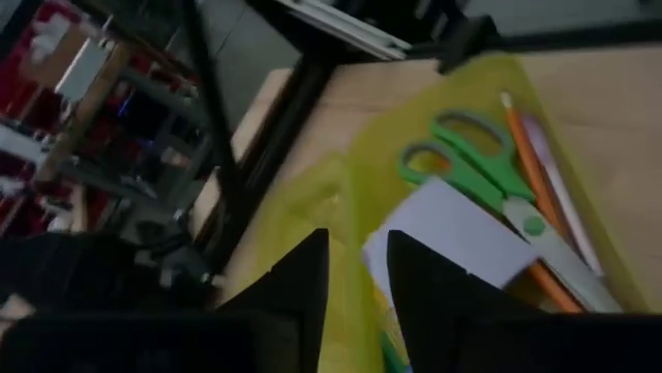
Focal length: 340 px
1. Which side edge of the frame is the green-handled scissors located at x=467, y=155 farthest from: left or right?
Left.
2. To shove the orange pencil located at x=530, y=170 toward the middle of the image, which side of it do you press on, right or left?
Right.
